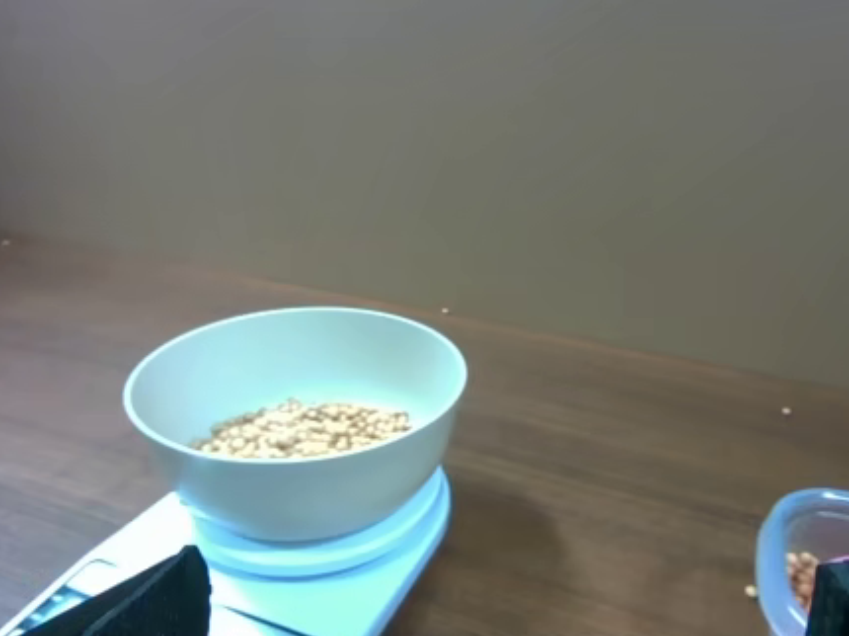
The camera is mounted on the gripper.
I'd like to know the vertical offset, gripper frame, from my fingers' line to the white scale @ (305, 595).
Down by 15.7 centimetres.

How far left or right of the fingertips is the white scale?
Left by 10.3 centimetres.

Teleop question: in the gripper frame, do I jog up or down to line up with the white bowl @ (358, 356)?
Down.

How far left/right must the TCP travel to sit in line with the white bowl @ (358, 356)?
Left by 10.6 centimetres.

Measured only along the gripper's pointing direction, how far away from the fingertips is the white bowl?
About 30.0 centimetres.

